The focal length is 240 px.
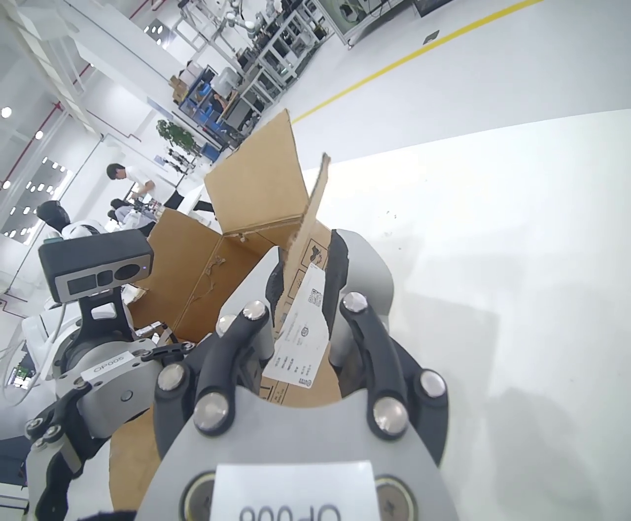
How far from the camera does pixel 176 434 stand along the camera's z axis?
5.5 cm

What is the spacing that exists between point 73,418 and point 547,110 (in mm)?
1522

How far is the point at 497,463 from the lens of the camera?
0.180m

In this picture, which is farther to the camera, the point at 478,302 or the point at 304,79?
the point at 304,79

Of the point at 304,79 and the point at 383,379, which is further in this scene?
the point at 304,79

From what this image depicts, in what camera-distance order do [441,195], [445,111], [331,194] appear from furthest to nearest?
[445,111]
[331,194]
[441,195]

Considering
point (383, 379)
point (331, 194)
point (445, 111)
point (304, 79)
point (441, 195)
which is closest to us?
point (383, 379)

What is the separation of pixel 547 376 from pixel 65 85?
8.174 meters

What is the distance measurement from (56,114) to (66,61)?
65.95 inches

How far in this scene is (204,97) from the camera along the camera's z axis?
506.1 centimetres

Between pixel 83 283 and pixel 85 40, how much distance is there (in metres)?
6.500

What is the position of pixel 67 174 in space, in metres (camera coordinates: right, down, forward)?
(-6.101, -2.106, 5.862)

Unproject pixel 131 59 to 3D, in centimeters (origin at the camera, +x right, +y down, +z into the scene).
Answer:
(-334.6, -385.3, 435.6)

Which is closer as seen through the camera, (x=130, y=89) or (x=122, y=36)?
(x=122, y=36)

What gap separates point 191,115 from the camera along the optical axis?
17.364 feet

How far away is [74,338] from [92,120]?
8.592 m

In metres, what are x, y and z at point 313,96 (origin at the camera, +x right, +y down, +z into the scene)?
(0.150, -2.155, 3.138)

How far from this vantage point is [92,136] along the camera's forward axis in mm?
6156

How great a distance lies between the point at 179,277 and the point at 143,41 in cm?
649.4

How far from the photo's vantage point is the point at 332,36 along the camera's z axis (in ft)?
13.174

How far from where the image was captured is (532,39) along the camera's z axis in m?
1.014

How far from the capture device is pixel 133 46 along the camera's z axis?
4.264 meters

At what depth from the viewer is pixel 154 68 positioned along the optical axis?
460.5 centimetres
